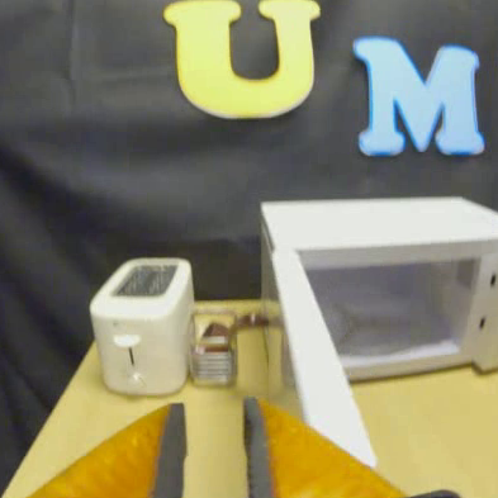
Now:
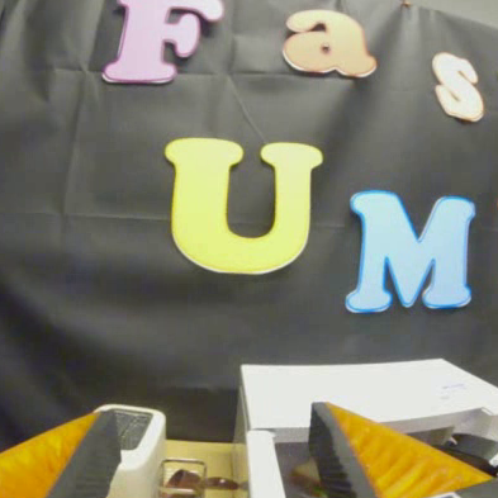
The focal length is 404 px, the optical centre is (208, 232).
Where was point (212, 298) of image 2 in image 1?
[225, 146]
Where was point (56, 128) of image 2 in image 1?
[53, 11]
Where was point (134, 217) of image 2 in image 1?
[141, 75]
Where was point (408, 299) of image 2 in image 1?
[421, 142]
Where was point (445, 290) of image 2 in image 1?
[457, 135]
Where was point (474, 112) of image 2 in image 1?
out of view
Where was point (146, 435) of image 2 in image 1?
[172, 284]
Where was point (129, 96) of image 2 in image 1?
out of view
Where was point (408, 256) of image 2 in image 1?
[417, 99]
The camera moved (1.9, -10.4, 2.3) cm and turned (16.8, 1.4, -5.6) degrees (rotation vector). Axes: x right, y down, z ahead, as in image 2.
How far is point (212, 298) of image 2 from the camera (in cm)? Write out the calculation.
In image 1: (225, 146)
Lens distortion: too large to triangulate
Estimated depth ≈ 85.3 cm
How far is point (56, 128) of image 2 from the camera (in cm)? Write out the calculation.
In image 1: (53, 11)
Lens distortion: too large to triangulate
Estimated depth ≈ 86.9 cm
